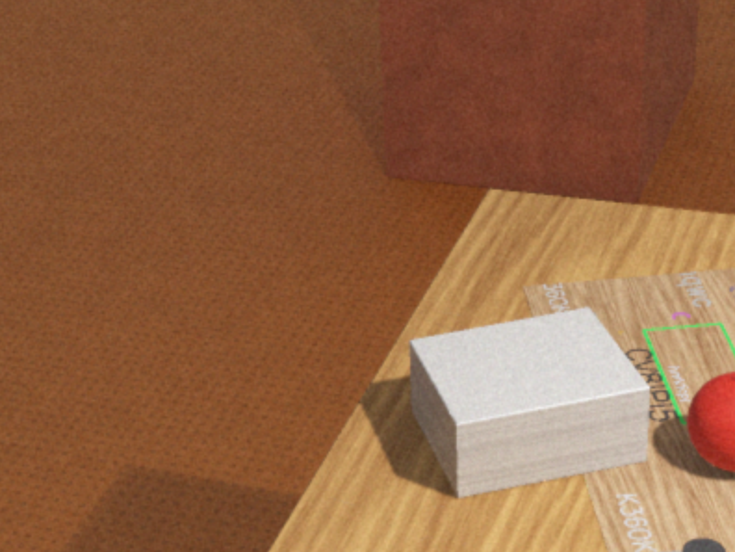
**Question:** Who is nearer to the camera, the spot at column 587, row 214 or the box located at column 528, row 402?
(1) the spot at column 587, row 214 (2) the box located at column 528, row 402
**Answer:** (2)

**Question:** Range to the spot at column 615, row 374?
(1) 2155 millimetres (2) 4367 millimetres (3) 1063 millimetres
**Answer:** (3)

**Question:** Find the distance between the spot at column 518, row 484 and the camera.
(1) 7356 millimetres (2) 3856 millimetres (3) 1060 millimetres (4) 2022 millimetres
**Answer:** (3)

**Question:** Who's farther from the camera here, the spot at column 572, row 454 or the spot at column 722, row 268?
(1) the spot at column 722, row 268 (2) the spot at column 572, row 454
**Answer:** (1)

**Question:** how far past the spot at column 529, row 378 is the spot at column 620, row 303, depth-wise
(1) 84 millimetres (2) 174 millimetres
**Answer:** (2)

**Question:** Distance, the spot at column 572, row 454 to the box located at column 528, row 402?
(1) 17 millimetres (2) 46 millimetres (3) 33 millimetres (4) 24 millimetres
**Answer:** (2)

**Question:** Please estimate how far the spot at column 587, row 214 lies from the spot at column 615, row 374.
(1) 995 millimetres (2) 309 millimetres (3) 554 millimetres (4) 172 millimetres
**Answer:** (2)

